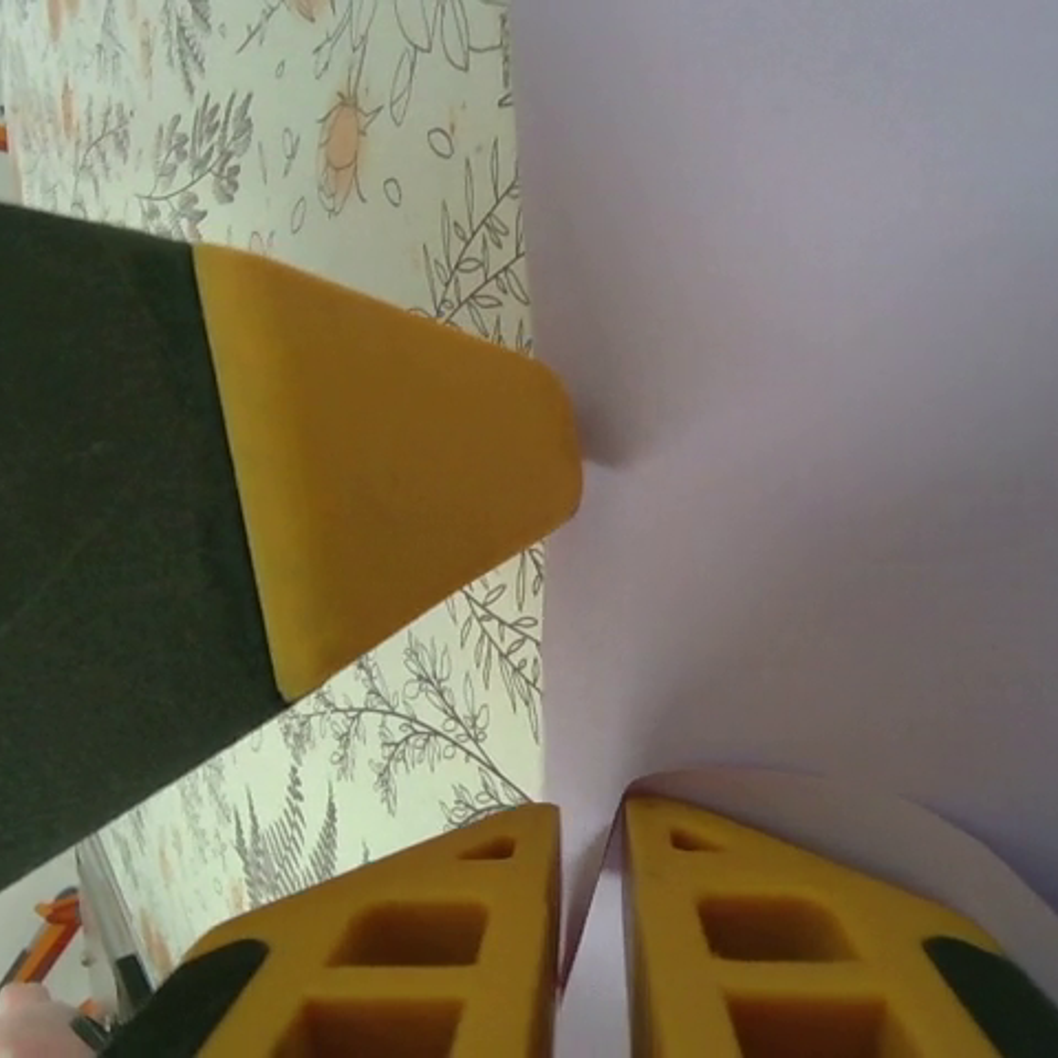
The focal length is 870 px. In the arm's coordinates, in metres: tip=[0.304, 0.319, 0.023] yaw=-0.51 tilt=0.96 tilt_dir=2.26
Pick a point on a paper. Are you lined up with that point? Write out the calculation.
Paper: at (911, 307)
Where the gripper would land, going straight down: (659, 818)
Gap right in the picture ≈ 0.029 m
Gap up in the picture ≈ 0.054 m
Picture right, in the arm's axes = (cos(yaw), sin(yaw)) = (cos(-0.51), sin(-0.51)) = (0.873, -0.488)
Picture up, in the arm's axes = (-sin(yaw), cos(yaw)) = (0.488, 0.873)
Move = gap right × picture right + gap up × picture up = 0.029 × (0.873, -0.488) + 0.054 × (0.488, 0.873) = (0.052, 0.033) m
New position = tip + move = (0.304, 0.319) + (0.052, 0.033) = (0.356, 0.352) m
Length of the move = √(0.052² + 0.033²) = 0.062 m
Lined up (within 0.02 m)? 0.062 ≥ 0.02, so no
